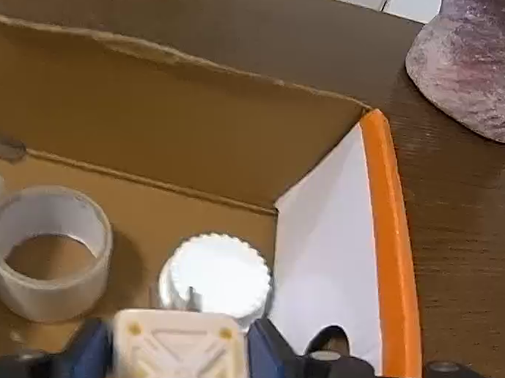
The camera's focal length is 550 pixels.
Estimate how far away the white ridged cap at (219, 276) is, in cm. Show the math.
True size ≈ 4.0 cm
Edge pixels: (164, 263), (272, 290)
Size in pixels = sqrt((272 - 164)^2 + (290 - 263)^2) = 111 px
Distance from the camera = focal length * true size / size in pixels = 550 * 4.0 / 111 = 19.8 cm
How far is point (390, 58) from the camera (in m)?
0.366
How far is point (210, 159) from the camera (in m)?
0.220
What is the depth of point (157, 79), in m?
0.197
